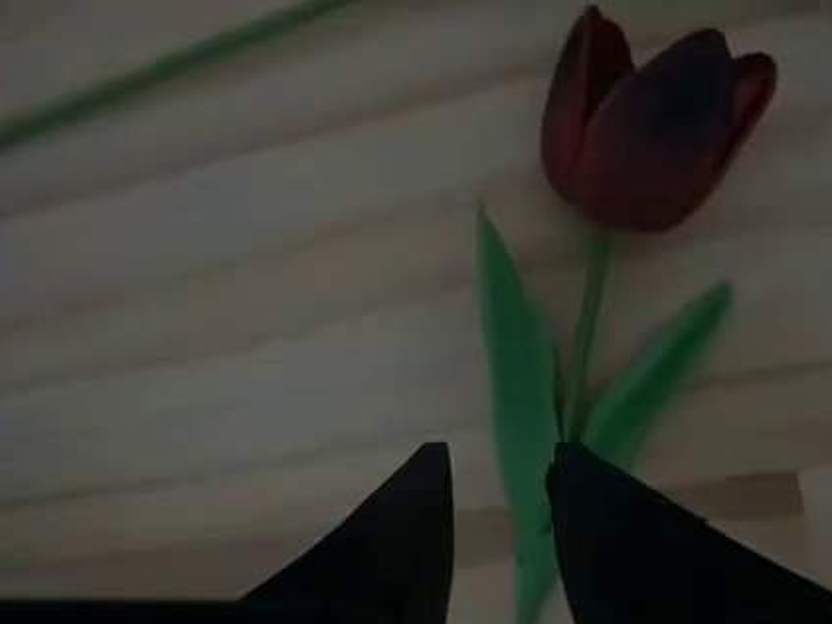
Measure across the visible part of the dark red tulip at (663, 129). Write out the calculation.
True span ≈ 4.4 cm
Edges: (554, 75), (731, 163)
Span in pixels = √((731 − 554)² + (163 − 75)²) = 198 px
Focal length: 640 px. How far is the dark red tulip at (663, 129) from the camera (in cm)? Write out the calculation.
Depth = focal length × true span / span in pixels = 640 × 4.4 / 198 = 14.2 cm
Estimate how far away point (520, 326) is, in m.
0.18
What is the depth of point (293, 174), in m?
0.18
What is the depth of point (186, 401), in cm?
20.4
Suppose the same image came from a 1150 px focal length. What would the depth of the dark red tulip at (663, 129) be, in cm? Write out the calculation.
Depth = focal length × true span / span in pixels = 1150 × 4.4 / 198 = 25.6 cm
